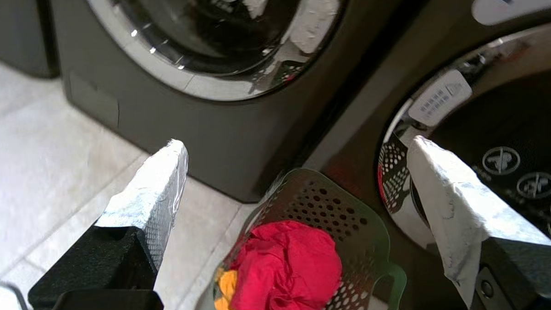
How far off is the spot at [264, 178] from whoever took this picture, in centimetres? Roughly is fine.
81 centimetres
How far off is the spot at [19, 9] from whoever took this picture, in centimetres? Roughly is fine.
72 centimetres
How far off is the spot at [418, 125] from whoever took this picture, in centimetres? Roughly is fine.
52 centimetres
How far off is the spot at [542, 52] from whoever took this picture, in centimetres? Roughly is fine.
41 centimetres
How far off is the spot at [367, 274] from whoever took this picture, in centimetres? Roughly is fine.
64 centimetres
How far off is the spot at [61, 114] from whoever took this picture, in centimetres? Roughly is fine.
84 centimetres
